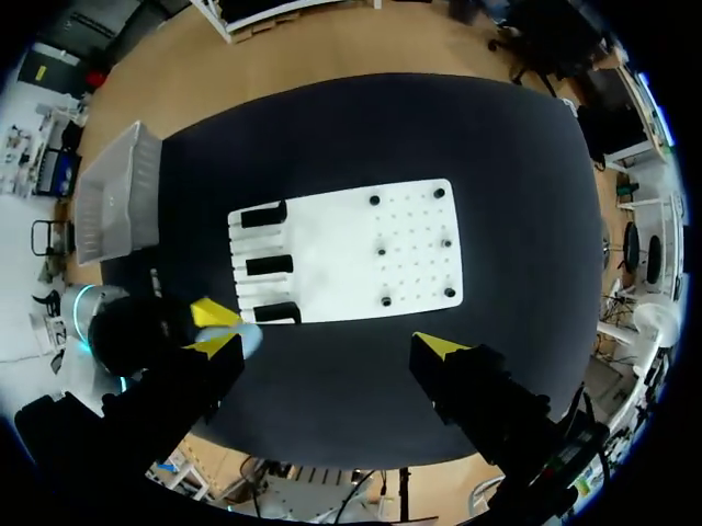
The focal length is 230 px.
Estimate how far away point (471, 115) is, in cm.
24.6
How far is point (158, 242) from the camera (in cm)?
32.9
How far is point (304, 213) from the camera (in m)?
0.282
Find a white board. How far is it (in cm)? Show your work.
Position in the image: (335, 235)
Edges: (338, 192), (354, 318)
Span in pixels = sqrt((354 - 338)**2 + (318 - 192)**2) = 127 px
True span ~ 15.6 cm
Depth = focal length * true span / span in pixels = 230 * 15.6 / 127 = 28.3 cm
